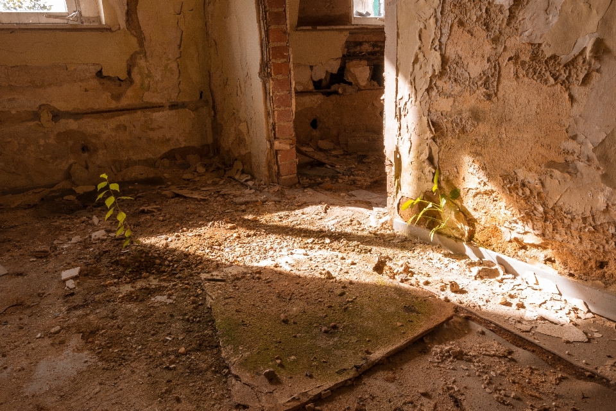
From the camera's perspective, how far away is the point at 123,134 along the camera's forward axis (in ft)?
14.3

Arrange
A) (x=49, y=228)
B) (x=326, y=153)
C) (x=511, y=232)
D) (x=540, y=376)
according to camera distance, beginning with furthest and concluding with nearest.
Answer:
(x=326, y=153) > (x=49, y=228) > (x=511, y=232) > (x=540, y=376)

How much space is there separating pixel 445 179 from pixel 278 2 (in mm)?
2074

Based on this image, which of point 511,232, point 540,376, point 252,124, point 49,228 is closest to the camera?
point 540,376

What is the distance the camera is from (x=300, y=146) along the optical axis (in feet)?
17.7

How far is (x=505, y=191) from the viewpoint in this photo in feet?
7.48

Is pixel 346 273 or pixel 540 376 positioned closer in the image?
pixel 540 376

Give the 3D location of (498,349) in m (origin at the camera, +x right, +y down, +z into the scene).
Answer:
(0.77, 0.58, 1.80)

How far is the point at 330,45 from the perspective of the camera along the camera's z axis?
17.6ft

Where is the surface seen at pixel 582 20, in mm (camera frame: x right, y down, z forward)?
(1104, -741, 1784)

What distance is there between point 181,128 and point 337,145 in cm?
196

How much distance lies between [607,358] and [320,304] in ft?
3.86

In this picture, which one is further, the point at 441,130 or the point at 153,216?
the point at 153,216

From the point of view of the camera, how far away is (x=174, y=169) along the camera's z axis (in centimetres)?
464

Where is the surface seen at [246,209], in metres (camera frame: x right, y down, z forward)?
(-0.51, 0.03, 3.63)

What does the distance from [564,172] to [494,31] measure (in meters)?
0.74

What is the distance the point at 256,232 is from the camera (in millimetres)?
3127

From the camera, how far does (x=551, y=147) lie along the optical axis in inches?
80.1

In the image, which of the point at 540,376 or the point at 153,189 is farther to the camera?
the point at 153,189

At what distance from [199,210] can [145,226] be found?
47 cm

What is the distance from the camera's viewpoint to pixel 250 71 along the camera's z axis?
12.9 feet

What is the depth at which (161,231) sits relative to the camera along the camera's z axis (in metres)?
3.20

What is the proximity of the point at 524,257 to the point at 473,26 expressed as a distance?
1204 mm
